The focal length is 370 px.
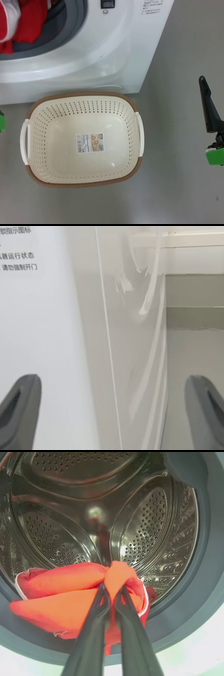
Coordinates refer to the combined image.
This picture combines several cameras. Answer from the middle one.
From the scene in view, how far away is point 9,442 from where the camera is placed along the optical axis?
7.7 centimetres

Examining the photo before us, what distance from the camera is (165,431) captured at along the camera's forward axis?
0.666 m

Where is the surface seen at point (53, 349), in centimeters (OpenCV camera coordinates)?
(-3.5, 0.7, 21.6)

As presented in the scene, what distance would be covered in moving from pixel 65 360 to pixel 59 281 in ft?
0.168

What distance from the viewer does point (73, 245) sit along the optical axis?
188mm

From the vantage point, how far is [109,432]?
272 millimetres

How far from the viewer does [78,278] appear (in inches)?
7.76

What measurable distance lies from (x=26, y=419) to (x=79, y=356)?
130mm

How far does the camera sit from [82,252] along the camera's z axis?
198 millimetres

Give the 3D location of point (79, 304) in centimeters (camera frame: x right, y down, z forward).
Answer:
(-1.9, -1.9, 20.1)

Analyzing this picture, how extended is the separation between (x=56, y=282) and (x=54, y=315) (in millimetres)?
21

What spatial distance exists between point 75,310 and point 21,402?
118 millimetres

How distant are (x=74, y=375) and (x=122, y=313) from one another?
0.084 metres

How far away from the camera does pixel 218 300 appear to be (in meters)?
0.928

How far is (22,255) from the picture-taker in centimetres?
18.9

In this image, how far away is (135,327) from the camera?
34.6 centimetres

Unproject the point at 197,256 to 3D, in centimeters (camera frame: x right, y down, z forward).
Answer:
(22.8, -22.3, 98.8)

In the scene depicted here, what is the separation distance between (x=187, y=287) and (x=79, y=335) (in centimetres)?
83.2
